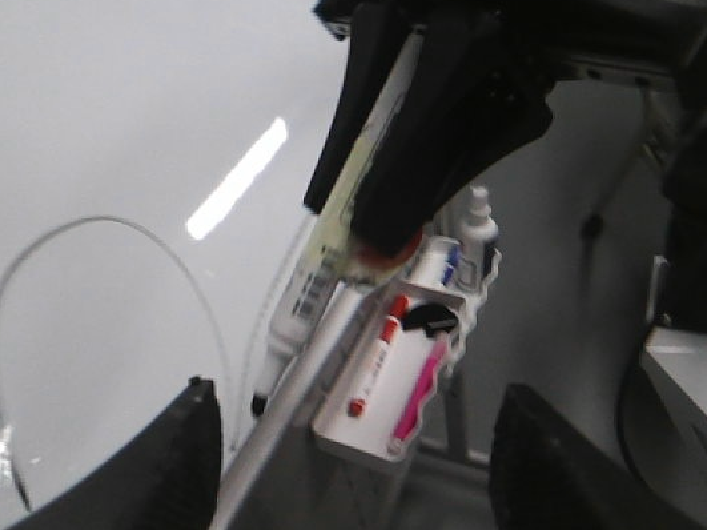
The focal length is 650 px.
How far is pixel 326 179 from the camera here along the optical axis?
0.659 feet

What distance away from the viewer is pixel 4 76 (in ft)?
1.255

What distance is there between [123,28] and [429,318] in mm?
382

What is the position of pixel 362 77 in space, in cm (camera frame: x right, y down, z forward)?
(0.3, -5.9, 20.6)

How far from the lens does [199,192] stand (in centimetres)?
43.5

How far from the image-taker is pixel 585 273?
5.378 feet

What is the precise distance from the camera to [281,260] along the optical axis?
458 millimetres

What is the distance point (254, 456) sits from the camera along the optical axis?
1.305ft

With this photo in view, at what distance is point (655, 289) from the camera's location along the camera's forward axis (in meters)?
0.526

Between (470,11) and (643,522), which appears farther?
(470,11)

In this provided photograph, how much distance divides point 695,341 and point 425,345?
9.24 inches

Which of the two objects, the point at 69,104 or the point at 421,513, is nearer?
the point at 69,104

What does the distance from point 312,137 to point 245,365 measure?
0.193m

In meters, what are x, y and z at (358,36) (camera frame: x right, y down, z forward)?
(0.002, -0.076, 0.216)

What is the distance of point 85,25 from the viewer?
42.5 centimetres

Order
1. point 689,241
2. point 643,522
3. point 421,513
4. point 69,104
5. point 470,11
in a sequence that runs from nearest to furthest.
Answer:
point 643,522
point 470,11
point 69,104
point 689,241
point 421,513

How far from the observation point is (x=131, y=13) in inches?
17.72

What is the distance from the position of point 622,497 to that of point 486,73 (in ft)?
0.432

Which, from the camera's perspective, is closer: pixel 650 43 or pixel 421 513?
pixel 650 43

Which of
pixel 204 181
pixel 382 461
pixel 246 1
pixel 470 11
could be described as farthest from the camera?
pixel 382 461

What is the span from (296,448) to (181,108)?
0.285 metres

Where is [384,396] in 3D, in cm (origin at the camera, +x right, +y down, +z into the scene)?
(2.8, 12.0, 60.5)

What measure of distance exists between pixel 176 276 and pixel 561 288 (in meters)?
1.358
